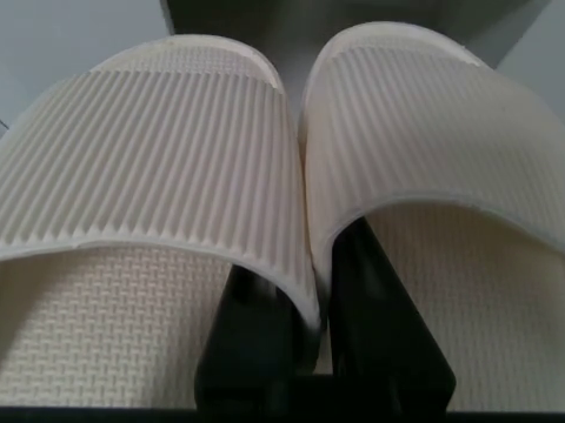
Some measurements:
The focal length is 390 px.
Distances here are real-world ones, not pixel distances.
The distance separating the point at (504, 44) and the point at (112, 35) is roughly 283 mm.
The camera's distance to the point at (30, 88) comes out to 381 mm.
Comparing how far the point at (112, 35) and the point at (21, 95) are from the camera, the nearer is the point at (112, 35).
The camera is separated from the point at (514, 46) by 243 mm.
